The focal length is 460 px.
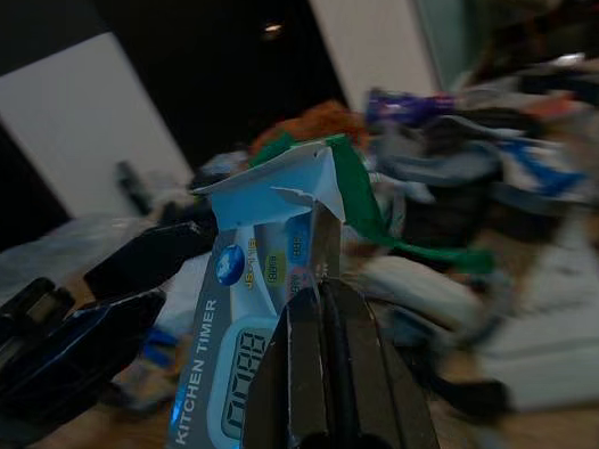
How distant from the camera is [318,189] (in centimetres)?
12.1

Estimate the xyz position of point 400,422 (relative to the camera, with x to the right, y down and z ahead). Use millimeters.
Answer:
(15, 29, 69)

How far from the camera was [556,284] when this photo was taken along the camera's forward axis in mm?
259

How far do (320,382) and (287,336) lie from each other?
1.5cm

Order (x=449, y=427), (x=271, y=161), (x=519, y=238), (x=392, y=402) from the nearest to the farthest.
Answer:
(x=392, y=402), (x=271, y=161), (x=449, y=427), (x=519, y=238)

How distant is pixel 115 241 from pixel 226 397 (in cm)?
46.6

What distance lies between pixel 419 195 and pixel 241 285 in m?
0.26

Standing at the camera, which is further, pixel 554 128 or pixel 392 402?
pixel 554 128

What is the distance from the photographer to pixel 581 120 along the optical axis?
0.39m

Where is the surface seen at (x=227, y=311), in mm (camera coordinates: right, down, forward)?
(-21, 25, 134)

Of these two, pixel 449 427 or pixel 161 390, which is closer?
pixel 449 427

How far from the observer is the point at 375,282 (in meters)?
0.33

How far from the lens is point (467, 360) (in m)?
0.24

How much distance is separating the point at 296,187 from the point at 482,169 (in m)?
0.27

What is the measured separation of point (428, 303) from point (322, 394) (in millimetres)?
221

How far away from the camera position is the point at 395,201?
0.38 meters

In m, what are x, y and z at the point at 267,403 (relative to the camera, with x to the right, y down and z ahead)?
(-0.005, 0.029, 0.073)

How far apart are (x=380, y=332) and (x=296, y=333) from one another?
0.02 m

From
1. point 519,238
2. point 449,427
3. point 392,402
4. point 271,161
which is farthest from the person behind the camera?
point 519,238

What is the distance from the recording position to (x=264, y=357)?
0.274ft

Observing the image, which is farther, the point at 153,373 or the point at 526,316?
the point at 153,373

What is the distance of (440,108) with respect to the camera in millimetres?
502

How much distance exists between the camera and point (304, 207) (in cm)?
12.5
